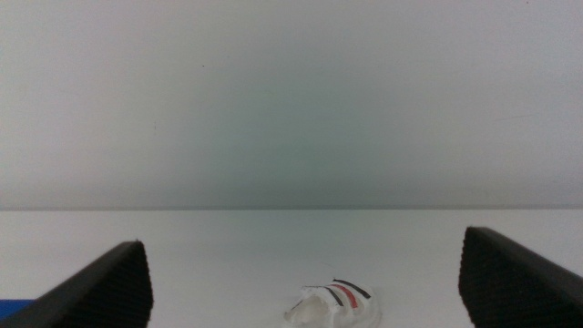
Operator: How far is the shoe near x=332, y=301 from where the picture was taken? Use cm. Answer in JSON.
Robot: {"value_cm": 37.5}
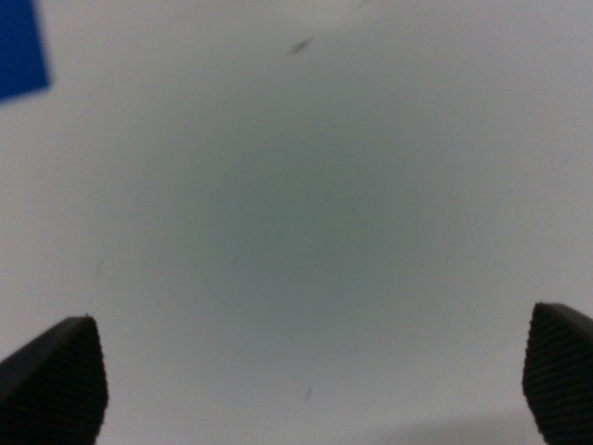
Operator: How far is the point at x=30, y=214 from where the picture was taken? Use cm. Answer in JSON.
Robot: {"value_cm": 28.9}
